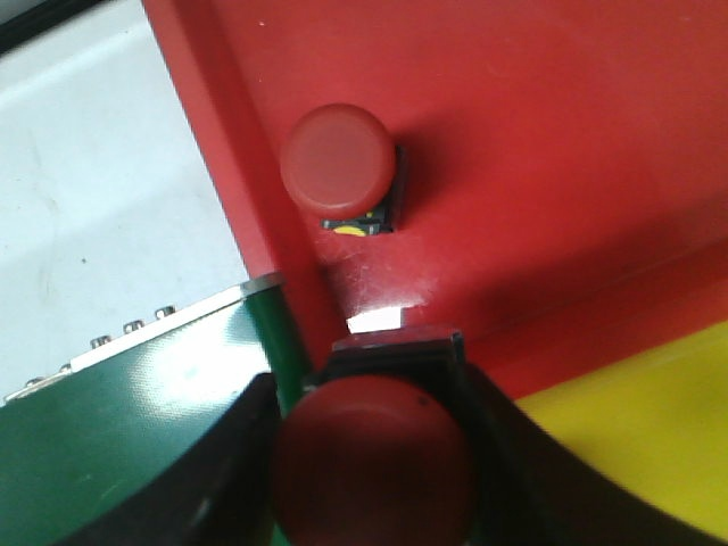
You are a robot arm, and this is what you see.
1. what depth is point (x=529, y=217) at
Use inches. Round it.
about 10 inches
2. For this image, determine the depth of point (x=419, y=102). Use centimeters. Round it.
about 26 centimeters
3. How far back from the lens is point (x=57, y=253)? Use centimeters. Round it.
about 29 centimeters
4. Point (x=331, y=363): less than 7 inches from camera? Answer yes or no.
yes
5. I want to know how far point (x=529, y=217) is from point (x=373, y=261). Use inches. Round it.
about 3 inches
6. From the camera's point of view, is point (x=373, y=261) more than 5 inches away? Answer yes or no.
yes
